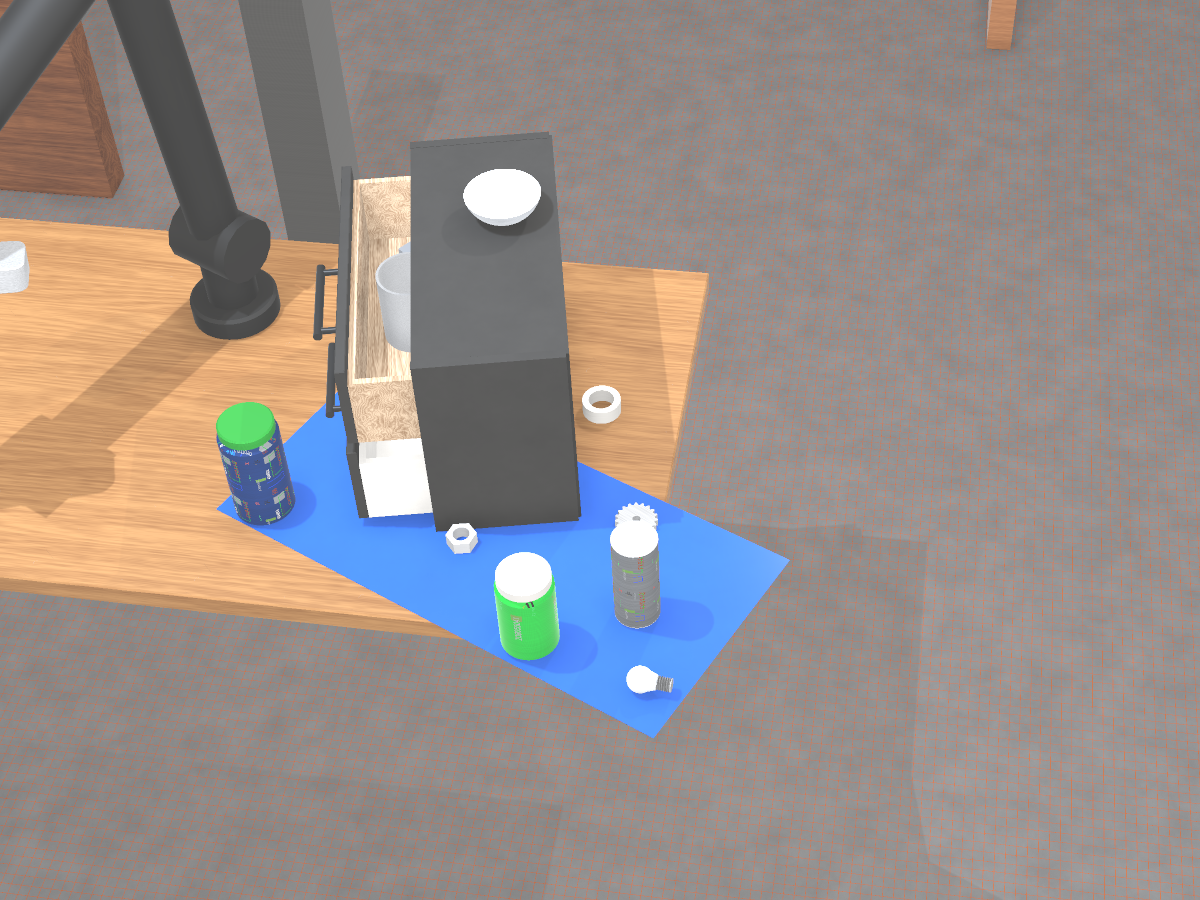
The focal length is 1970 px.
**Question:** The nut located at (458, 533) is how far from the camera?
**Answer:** Roughly 7.7 feet.

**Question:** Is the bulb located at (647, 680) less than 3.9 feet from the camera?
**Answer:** No.

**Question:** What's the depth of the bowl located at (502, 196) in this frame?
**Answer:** Roughly 7.7 feet.

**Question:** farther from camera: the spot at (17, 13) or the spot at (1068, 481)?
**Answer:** The spot at (1068, 481).

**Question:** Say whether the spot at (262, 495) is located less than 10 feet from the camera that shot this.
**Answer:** Yes.

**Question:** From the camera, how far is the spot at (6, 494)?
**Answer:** Roughly 8.0 feet.

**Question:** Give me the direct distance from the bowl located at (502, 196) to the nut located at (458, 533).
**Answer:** Roughly 1.3 feet.

